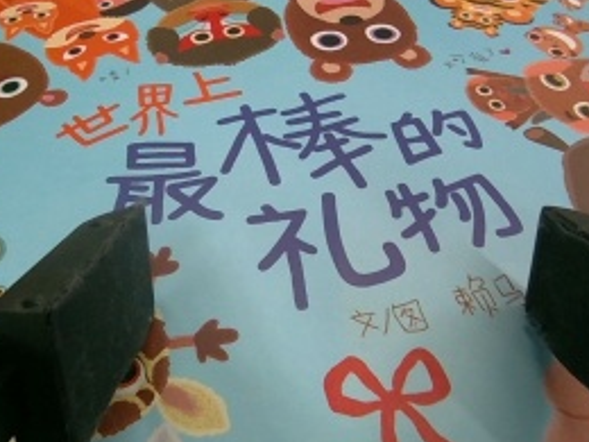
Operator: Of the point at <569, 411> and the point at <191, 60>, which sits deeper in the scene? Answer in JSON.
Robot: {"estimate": "point at <191, 60>"}
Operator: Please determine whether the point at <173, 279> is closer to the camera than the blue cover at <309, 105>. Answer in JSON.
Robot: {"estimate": true}
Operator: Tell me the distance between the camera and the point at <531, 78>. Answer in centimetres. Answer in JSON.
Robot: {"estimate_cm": 14.7}
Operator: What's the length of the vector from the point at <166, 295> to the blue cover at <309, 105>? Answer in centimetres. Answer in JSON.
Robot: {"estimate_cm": 6.8}
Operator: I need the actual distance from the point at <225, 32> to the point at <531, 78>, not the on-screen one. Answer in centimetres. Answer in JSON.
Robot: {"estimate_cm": 9.8}
